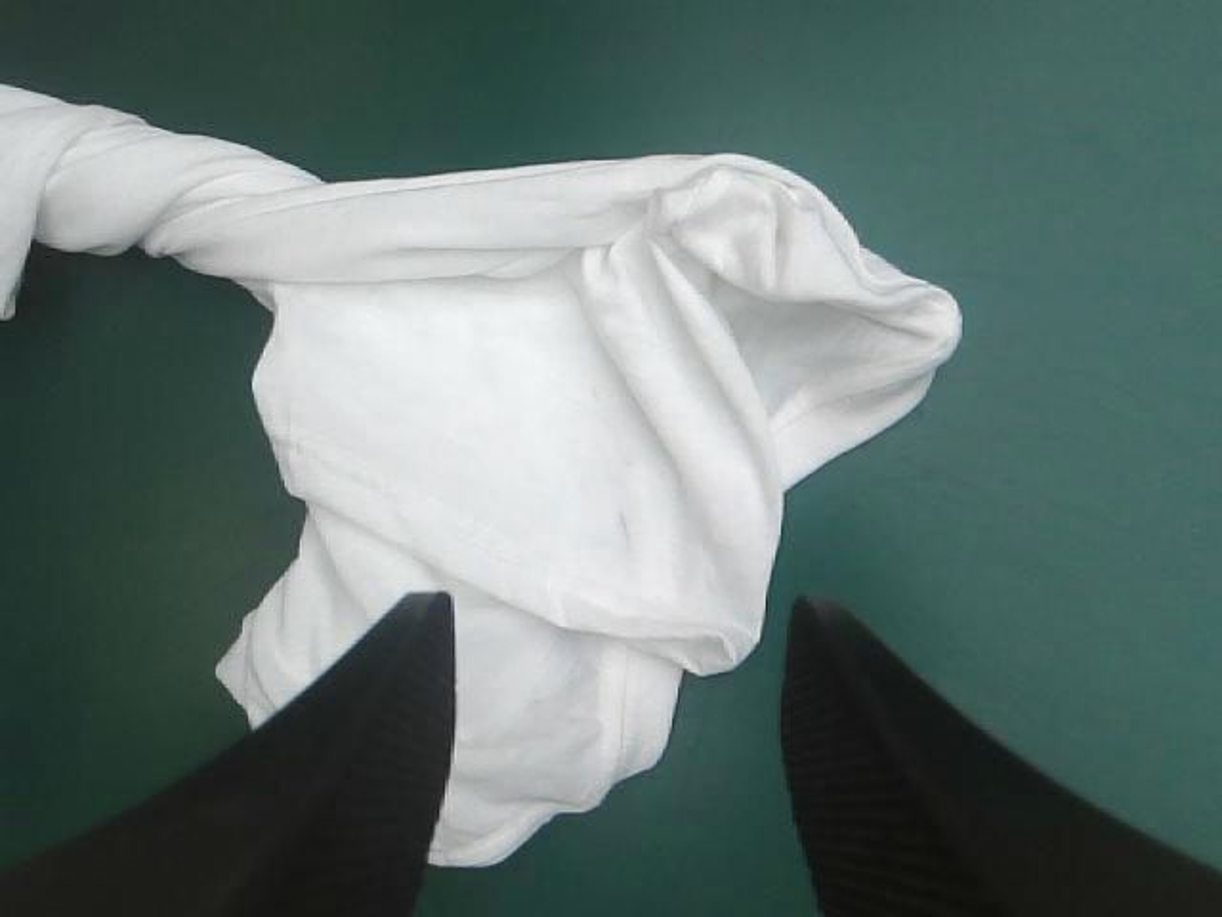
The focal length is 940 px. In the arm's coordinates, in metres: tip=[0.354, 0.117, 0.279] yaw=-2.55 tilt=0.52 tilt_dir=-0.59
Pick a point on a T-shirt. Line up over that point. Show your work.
T-shirt: pixel (518, 419)
Spot straight below the gripper: (733, 584)
Error right in the image ≈ -0.073 m
Error up in the image ≈ 0.053 m
Image right, in the arm's axes = (cos(yaw), sin(yaw)) = (cos(-2.55), sin(-2.55)) = (-0.830, -0.558)
Image up, in the arm's axes = (-sin(yaw), cos(yaw)) = (0.558, -0.830)
Move = error right · image right + error up · image up = -0.073 · (-0.830, -0.558) + 0.053 · (0.558, -0.830) = (0.090, -0.003) m
New position = tip + move = (0.354, 0.117) + (0.090, -0.003) = (0.444, 0.114) m
Distance to move = √(0.090² + (-0.003)²) = 0.090 m
Lined up before moving (within 0.02 m)? 0.090 ≥ 0.02, so no
